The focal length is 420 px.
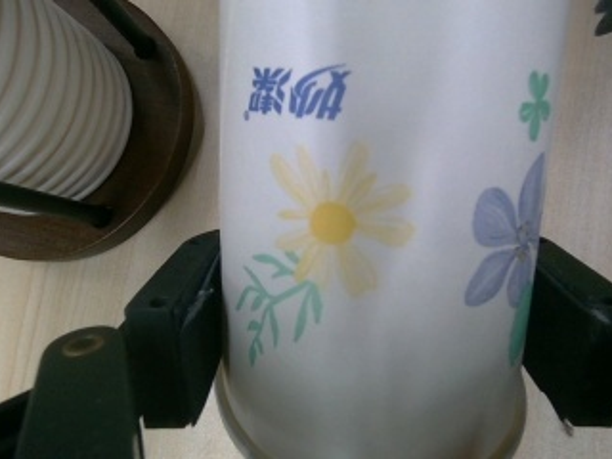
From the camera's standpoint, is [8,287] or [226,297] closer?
[226,297]

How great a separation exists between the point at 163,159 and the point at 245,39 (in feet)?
0.357

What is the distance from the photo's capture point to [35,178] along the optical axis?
128mm

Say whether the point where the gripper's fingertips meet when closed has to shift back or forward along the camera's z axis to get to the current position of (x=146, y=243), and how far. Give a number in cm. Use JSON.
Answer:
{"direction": "forward", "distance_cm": 4.7}

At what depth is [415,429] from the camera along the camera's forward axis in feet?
0.187

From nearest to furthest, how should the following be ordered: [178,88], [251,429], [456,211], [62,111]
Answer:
[456,211] < [251,429] < [62,111] < [178,88]

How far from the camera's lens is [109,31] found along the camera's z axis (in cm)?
15.9

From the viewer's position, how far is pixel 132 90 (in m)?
0.155

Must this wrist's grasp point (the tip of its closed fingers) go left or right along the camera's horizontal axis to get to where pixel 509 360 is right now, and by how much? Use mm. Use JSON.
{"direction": "right", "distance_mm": 16}

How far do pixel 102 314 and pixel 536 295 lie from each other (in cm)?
14.7

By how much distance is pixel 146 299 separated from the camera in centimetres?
6.6

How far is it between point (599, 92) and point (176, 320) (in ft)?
0.528

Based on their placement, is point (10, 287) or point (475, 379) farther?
point (10, 287)

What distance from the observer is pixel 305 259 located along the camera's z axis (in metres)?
0.055

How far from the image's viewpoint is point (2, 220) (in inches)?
6.17

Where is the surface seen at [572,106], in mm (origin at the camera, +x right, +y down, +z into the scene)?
(96, -44, 144)

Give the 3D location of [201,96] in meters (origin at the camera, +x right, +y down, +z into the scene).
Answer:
(-0.041, -0.052, 0.165)

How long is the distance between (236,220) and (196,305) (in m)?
0.017

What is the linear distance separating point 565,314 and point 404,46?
0.048 m

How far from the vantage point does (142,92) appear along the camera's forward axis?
0.508 ft

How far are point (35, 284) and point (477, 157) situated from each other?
0.565 ft

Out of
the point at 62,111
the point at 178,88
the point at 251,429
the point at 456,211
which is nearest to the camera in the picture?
the point at 456,211

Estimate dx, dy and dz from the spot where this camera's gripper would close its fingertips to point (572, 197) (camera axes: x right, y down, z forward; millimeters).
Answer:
(78, -18, 26)

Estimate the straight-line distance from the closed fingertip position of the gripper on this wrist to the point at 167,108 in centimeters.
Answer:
9.2

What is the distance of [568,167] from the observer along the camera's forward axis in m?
0.141

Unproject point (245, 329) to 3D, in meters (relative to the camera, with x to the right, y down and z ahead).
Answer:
(-0.009, 0.015, 0.064)

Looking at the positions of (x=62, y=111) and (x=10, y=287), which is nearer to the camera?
(x=62, y=111)
